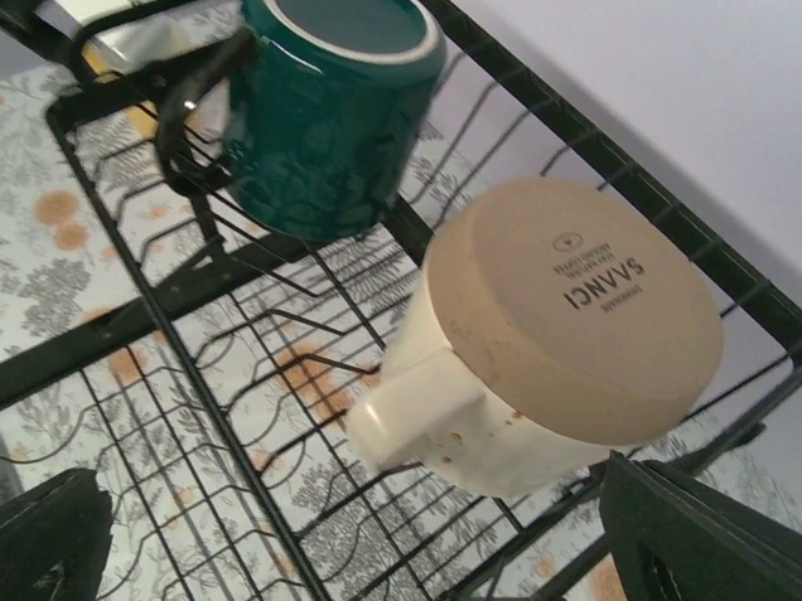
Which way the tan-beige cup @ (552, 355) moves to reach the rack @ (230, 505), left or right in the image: left.
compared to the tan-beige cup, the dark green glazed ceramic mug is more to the left in this shot.
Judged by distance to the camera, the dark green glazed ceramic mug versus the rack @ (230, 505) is closer.
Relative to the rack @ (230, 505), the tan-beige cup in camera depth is closer.
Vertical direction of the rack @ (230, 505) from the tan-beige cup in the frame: down
